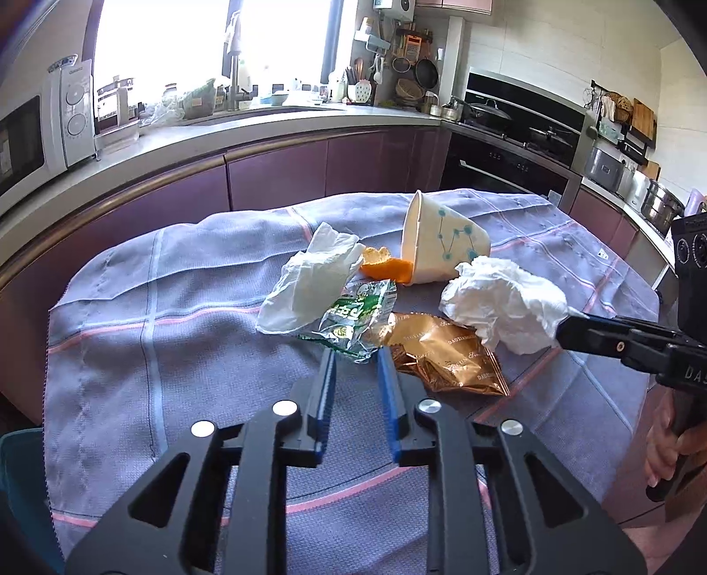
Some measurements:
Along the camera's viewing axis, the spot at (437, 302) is 23.7 cm out.
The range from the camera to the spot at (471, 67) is 135.4 cm.
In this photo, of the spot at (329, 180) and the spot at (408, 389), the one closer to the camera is the spot at (408, 389).
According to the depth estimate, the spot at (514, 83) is 124.3 cm from the camera.
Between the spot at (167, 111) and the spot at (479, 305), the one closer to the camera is the spot at (479, 305).
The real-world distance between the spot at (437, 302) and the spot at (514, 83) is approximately 201.4 cm.
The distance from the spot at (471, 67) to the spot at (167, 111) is 192.9 cm.
